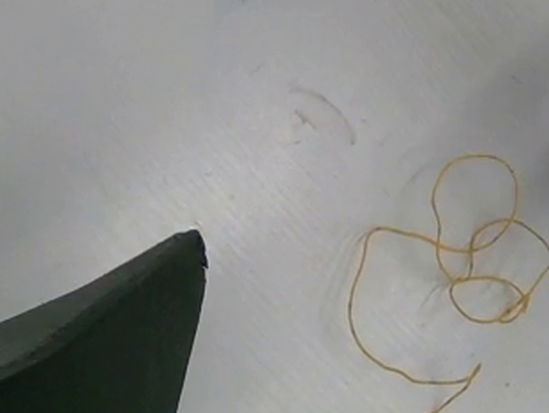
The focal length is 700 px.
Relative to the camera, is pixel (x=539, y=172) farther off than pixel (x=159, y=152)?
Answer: Yes.
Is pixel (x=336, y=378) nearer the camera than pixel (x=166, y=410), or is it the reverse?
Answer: Pixel (x=166, y=410).
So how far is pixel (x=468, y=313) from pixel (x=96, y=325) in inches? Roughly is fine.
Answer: Approx. 12 inches.
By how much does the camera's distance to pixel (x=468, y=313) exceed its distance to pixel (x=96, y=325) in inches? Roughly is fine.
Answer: Approx. 11 inches.
